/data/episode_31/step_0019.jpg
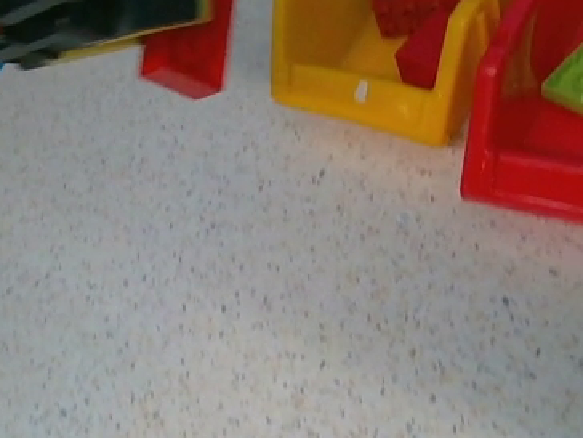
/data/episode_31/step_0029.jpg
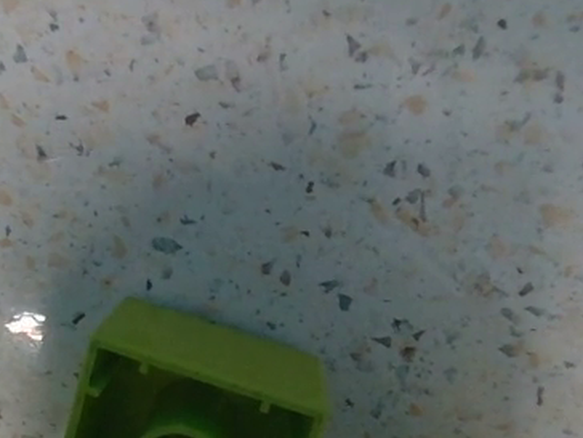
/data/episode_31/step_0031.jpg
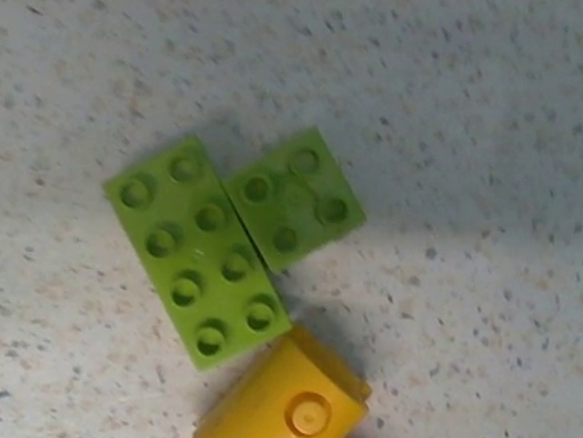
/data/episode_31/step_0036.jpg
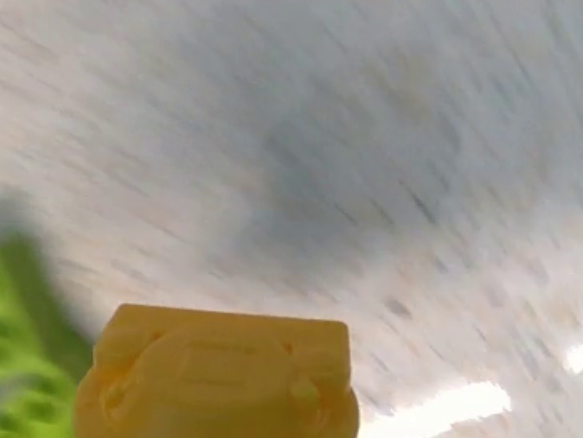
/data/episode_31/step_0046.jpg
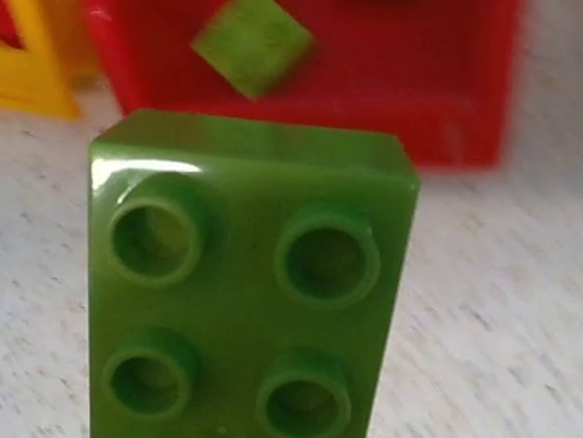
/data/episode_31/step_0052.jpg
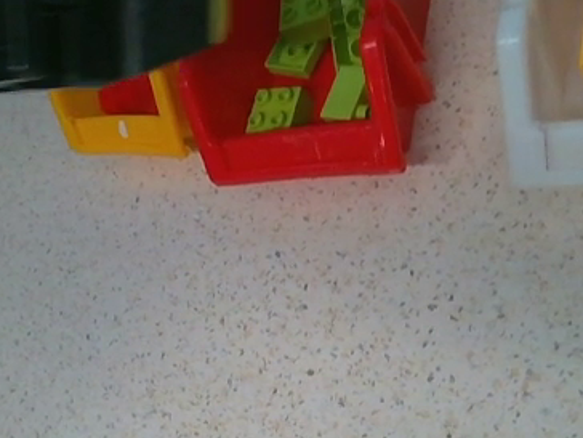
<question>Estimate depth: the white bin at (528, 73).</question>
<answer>About 10.5 inches.</answer>
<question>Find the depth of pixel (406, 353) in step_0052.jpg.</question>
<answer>About 12.2 inches from the camera.</answer>
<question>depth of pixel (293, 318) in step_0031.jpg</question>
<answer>I'd estimate 8.0 inches.</answer>
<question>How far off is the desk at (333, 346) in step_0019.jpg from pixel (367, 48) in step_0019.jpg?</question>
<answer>roughly 8.3 inches</answer>
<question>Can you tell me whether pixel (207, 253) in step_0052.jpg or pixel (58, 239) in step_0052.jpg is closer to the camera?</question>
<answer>Pixel (207, 253) in step_0052.jpg is closer to the camera.</answer>
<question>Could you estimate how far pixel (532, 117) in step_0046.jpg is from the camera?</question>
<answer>The camera is 9.0 inches from pixel (532, 117) in step_0046.jpg.</answer>
